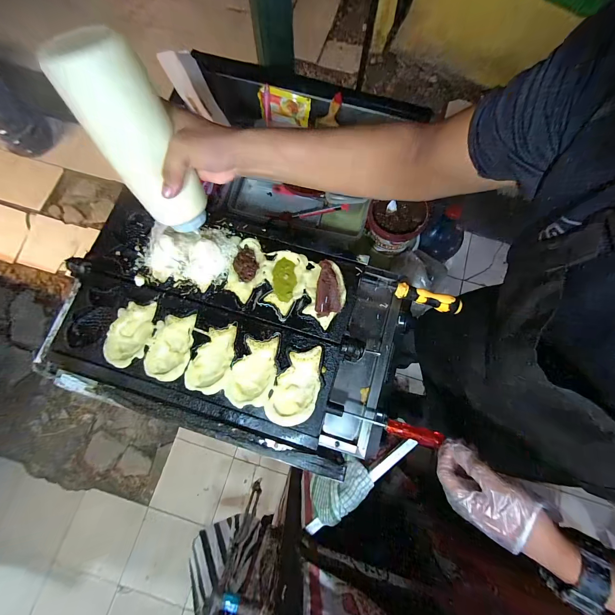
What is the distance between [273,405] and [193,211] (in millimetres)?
330

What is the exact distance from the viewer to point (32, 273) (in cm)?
144.9

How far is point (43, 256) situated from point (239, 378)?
1.668 meters

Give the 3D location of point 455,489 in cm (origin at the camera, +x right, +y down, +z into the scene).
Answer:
(19.8, 24.4, 36.4)

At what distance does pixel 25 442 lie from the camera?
4.185 feet

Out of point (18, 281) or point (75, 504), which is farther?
point (18, 281)

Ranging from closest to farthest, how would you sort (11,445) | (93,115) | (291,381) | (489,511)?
1. (93,115)
2. (489,511)
3. (291,381)
4. (11,445)

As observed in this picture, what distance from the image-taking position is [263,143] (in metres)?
0.345

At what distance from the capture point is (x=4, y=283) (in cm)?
143.8

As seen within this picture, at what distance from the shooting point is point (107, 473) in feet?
4.163

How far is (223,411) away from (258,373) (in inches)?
3.44

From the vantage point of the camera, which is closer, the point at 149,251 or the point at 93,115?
the point at 93,115

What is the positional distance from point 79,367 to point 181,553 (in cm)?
125.2

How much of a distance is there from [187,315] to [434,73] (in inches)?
86.04

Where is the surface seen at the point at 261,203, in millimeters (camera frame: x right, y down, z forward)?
(-124, -278, 725)

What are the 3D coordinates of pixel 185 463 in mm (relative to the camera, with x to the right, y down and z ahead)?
(-541, 691, 1202)

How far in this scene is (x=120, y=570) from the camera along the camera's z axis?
1.167 m

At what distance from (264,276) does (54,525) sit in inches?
60.61

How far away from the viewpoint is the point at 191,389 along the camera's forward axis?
18.26 inches

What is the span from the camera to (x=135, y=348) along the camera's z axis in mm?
482

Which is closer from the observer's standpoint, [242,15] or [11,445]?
[11,445]

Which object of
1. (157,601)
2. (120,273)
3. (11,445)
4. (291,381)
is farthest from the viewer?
(11,445)

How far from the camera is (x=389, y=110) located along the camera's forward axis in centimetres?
64.3
